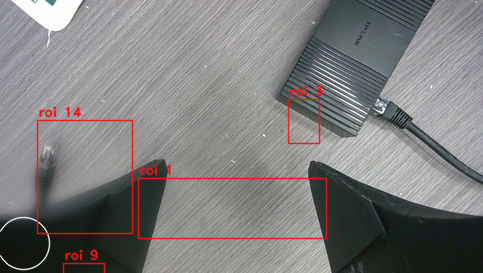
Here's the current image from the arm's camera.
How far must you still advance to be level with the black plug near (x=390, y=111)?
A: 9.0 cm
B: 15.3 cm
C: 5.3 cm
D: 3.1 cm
C
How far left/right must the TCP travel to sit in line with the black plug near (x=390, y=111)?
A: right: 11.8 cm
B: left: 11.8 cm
A
